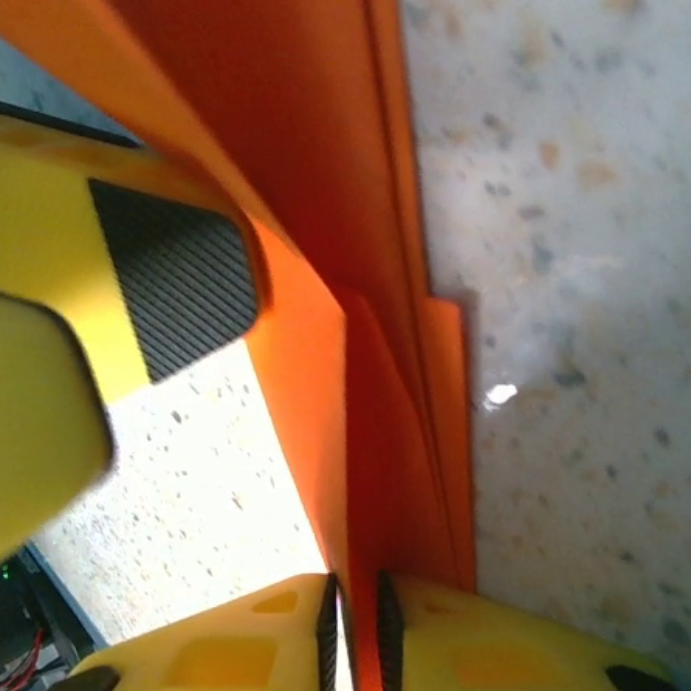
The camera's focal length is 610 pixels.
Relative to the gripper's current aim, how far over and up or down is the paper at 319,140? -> 5 mm to the left / 66 mm up.
